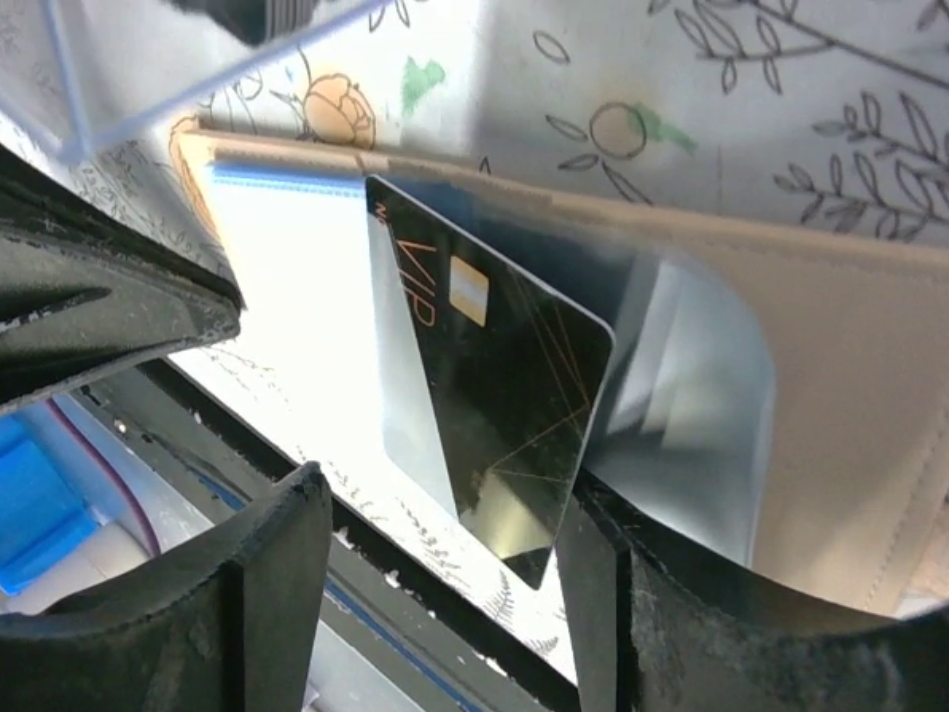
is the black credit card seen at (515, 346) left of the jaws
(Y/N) N.
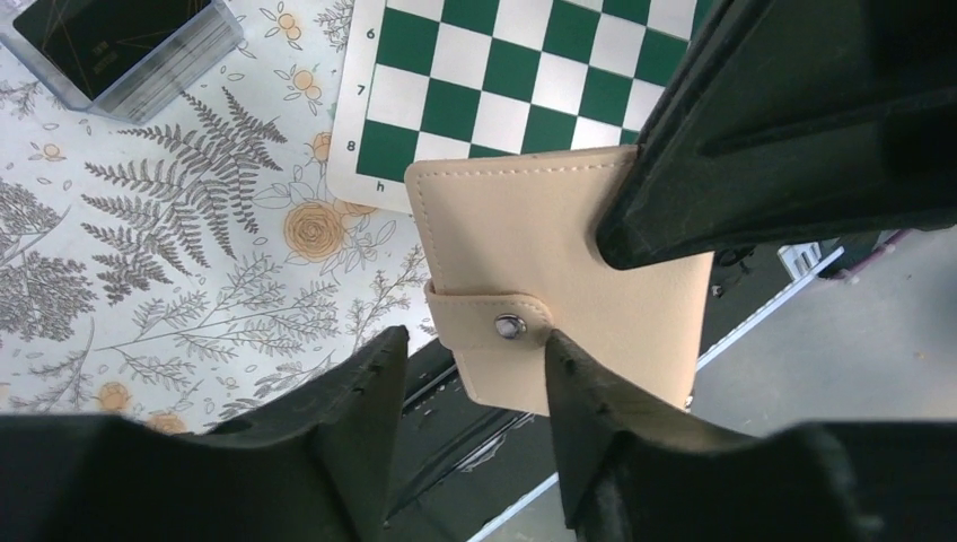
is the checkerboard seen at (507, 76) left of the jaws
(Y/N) N.
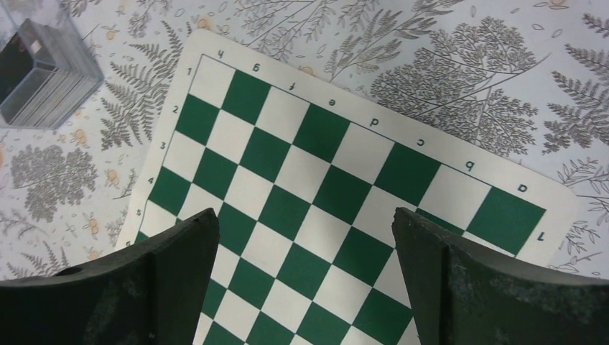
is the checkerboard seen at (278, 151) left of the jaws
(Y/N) Y.
